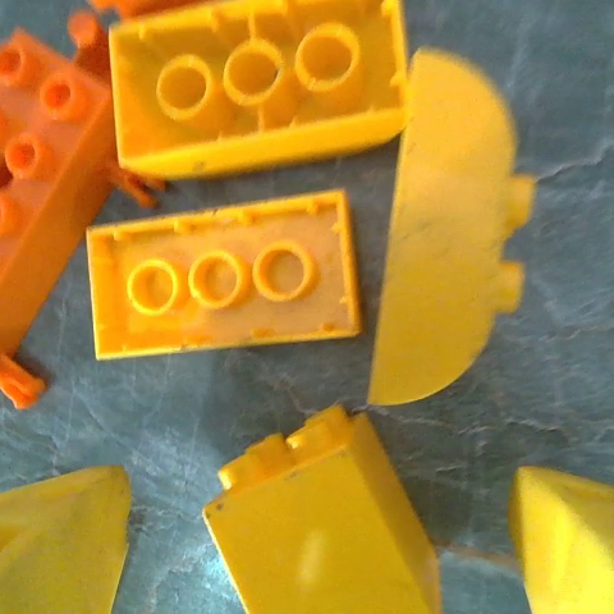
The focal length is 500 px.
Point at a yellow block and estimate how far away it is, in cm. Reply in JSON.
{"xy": [326, 525], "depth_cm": 9.0}
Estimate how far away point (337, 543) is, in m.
0.089
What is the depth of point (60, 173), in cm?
11.7
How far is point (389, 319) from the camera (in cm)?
8.9
